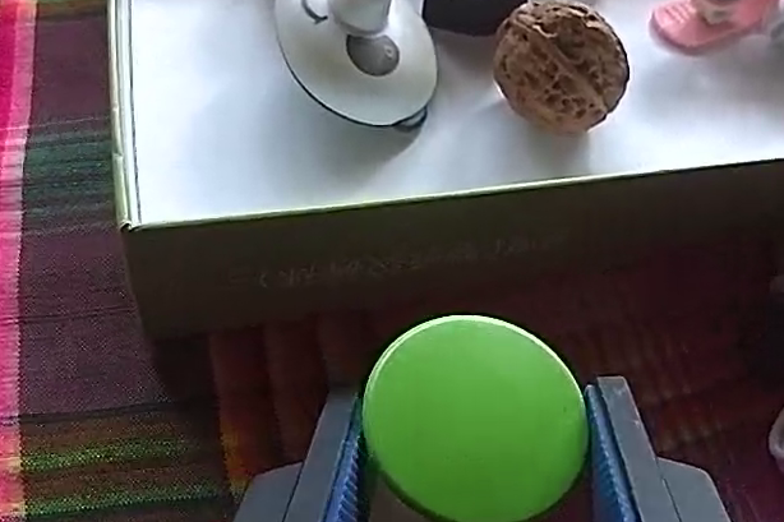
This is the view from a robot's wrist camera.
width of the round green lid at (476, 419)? 3.2cm
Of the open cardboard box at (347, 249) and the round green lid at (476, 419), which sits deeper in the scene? the open cardboard box
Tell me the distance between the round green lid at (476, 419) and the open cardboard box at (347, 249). 3.7cm
